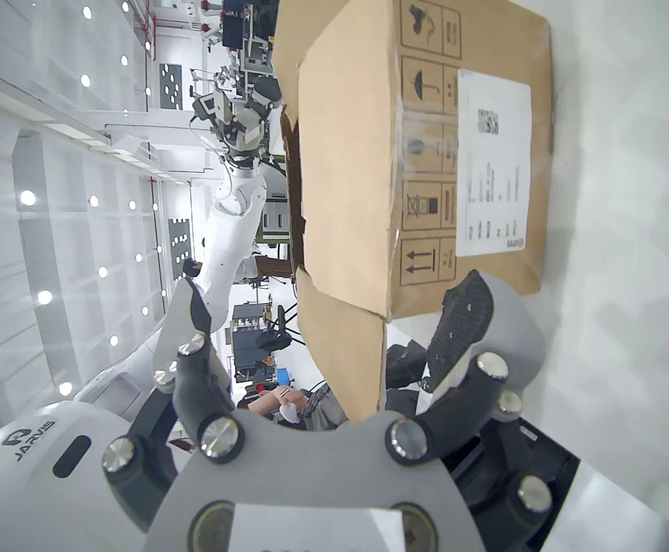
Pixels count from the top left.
Along the camera's viewing axis, the spot at <384, 225> is 6.5 inches out.
Of the spot at <332, 75> and the labelled box wall @ <418, 157>, the shallower in depth is the labelled box wall @ <418, 157>.
In the real scene, the labelled box wall @ <418, 157> and the spot at <98, 269> are separated by 237.8 inches, point to point.
The vector from the spot at <384, 225> to the spot at <182, 170> has a length of 271.1 inches.
From the viewpoint of this photo, the spot at <98, 269> is 176.0 inches away.
Checking the spot at <182, 170> against the spot at <547, 18>, the one with less depth is the spot at <547, 18>.
